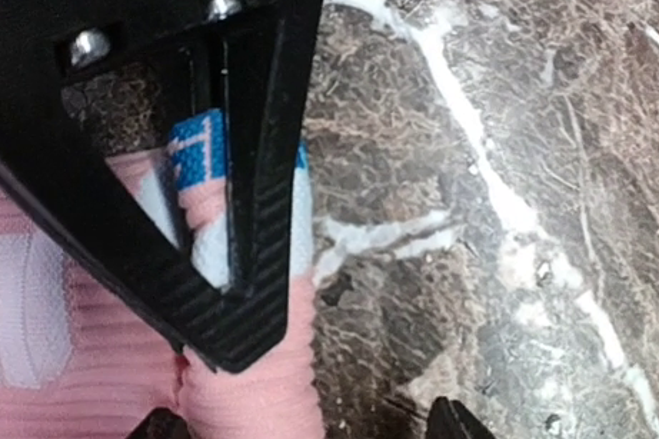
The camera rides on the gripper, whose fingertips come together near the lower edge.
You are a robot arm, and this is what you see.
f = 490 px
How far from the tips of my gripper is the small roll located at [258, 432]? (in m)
0.012 m
